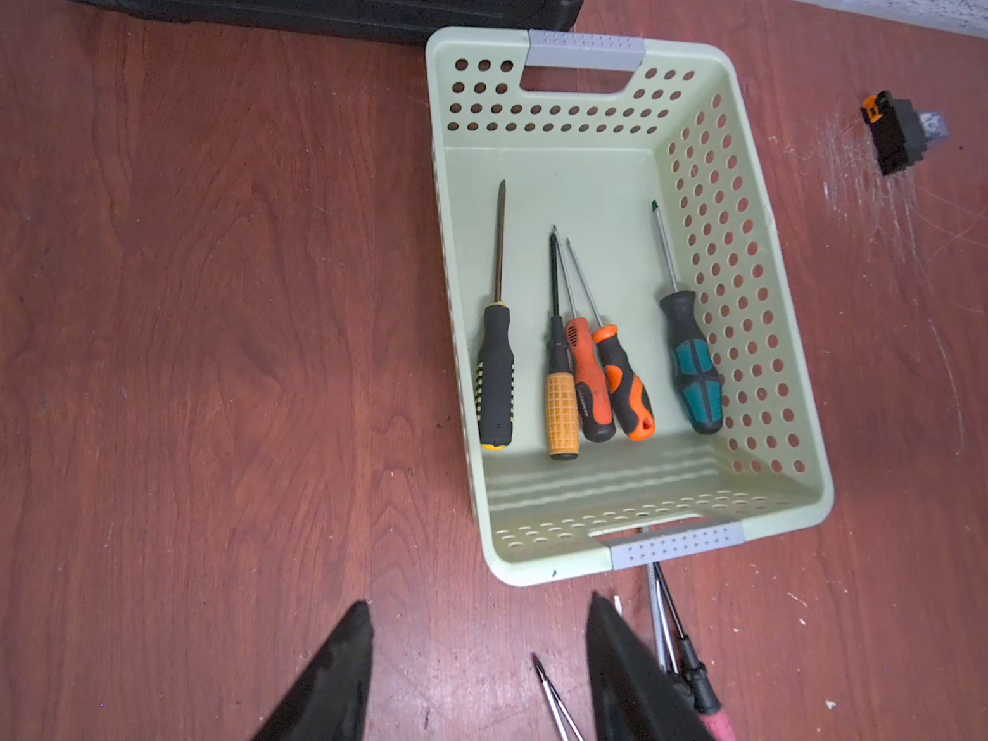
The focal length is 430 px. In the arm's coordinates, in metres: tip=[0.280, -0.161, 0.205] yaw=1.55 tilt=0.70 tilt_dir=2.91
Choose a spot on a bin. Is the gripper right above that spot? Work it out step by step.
Bin: pixel (541, 121)
Going straight down, the gripper lands at: (427, 522)
Error right in the picture ~ 0.075 m
Error up in the picture ~ 0.266 m
Picture right, in the arm's axes = (cos(yaw), sin(yaw)) = (cos(1.55), sin(1.55)) = (0.021, 1.000)
Picture up, in the arm's axes = (-sin(yaw), cos(yaw)) = (-1.000, 0.021)
Move = error right * picture right + error up * picture up = 0.075 * (0.021, 1.000) + 0.266 * (-1.000, 0.021) = (-0.264, 0.081) m
Goal = tip + move = (0.280, -0.161) + (-0.264, 0.081) = (0.016, -0.080) m
Length of the move = sqrt((-0.264)**2 + 0.081**2) = 0.276 m
Lined up (within 0.02 m)? 0.276 >= 0.02, so no
